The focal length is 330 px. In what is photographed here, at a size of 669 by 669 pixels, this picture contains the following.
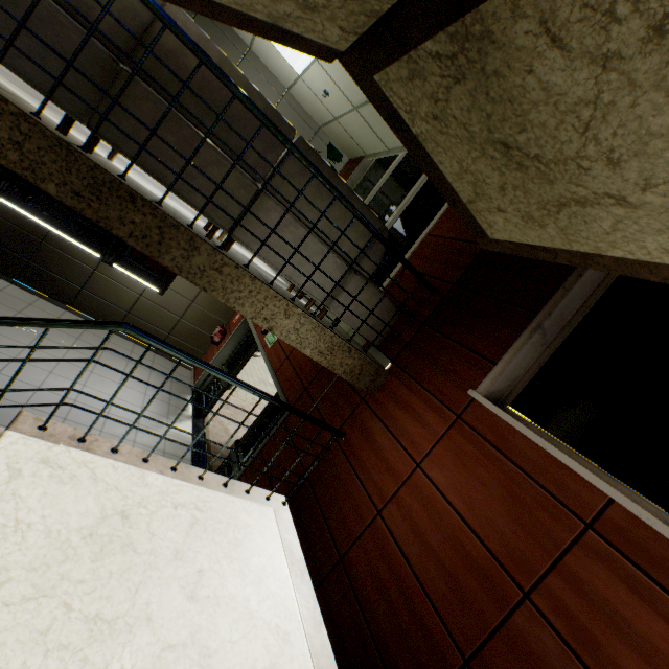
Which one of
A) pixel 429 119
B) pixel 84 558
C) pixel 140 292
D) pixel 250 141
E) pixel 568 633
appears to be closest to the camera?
pixel 568 633

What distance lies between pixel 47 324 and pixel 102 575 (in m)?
1.52

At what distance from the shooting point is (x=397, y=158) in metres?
6.48

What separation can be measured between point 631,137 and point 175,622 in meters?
3.32

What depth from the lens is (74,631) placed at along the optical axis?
157 cm

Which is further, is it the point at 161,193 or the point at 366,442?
the point at 161,193

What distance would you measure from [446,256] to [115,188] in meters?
3.08

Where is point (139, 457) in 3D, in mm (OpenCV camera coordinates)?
(-1592, 1003, 2732)

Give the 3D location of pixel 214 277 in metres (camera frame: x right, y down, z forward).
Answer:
(-0.88, -0.42, 2.45)

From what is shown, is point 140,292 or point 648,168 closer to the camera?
point 648,168

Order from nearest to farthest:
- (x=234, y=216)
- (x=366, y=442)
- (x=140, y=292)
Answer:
(x=234, y=216), (x=366, y=442), (x=140, y=292)

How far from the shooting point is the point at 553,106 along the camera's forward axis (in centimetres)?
155

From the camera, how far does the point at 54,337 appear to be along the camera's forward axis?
6309 millimetres

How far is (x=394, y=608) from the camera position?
2230 millimetres

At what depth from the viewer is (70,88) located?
2072 mm

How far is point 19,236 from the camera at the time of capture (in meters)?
6.64

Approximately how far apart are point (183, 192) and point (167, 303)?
6.31 meters

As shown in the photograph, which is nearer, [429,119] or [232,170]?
[429,119]

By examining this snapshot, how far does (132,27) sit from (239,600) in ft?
12.3

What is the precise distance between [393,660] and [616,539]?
1502 millimetres

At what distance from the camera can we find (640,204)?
1.70 meters

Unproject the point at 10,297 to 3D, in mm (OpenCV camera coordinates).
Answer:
(-6245, -716, 6457)

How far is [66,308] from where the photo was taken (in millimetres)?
7348
